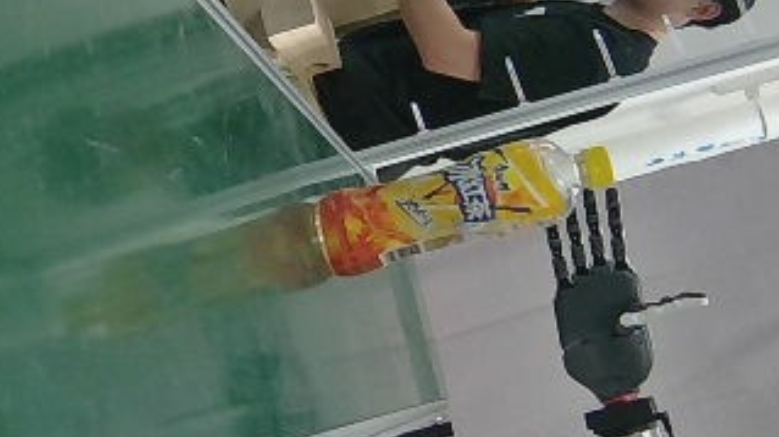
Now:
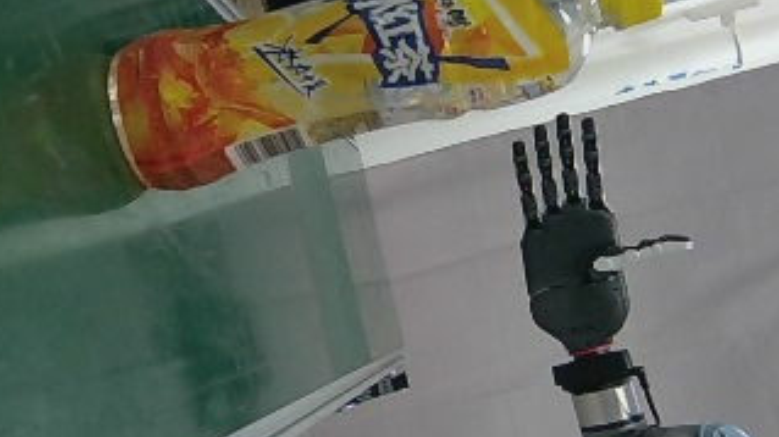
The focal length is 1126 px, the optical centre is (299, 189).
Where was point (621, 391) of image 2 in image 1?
[647, 435]
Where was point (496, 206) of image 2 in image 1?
[529, 272]
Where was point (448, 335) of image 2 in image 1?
[488, 391]
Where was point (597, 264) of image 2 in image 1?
[622, 320]
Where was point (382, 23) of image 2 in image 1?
moved
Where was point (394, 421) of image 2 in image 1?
out of view
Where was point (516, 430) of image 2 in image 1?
out of view
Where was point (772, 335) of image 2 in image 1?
out of view
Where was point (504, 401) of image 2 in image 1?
out of view
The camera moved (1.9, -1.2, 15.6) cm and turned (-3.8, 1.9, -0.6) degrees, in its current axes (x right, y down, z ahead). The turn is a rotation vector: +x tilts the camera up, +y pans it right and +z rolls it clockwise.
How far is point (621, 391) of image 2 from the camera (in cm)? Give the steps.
Match in image 1: (647, 435)
Lens distortion: small
Without the rotation = (647, 435) rotated by (3.8, -1.9, 0.6) degrees = (600, 359)
Parallax in y = 359 - 391 = -32 px
Pixels from centre = 359 - 189 = 170 px
Depth = (focal length * move down - pixels from centre * move ahead) / parallax = (1126 * (-1.2) - 170 * 15.6) / (-32) = (-1351.2 - 2652) / (-32) = -4003.2 / (-32) = 125.1 cm
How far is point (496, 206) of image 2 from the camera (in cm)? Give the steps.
Match in image 1: (529, 272)
Lens distortion: small
Without the rotation = (529, 272) rotated by (3.8, -1.9, 0.6) degrees = (489, 199)
Parallax in x = 489 - 496 = -7 px, too small to triangulate
Depth by eye ~ 163.3 cm
